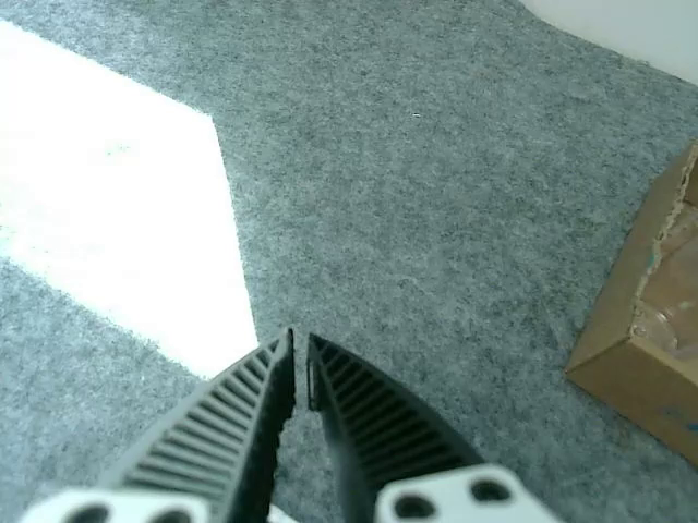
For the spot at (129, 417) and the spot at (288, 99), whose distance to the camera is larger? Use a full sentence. Comparing the spot at (129, 417) with the spot at (288, 99), the object at greater depth is the spot at (288, 99).
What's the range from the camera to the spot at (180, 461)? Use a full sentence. The camera is separated from the spot at (180, 461) by 3.3 inches.
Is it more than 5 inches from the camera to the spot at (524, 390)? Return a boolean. true
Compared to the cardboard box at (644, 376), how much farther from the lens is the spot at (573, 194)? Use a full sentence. Seen from the camera, the spot at (573, 194) lies further off than the cardboard box at (644, 376) by about 3.7 inches.
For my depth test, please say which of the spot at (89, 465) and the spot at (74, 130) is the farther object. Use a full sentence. Between the spot at (89, 465) and the spot at (74, 130), the greater distance from the camera belongs to the spot at (74, 130).
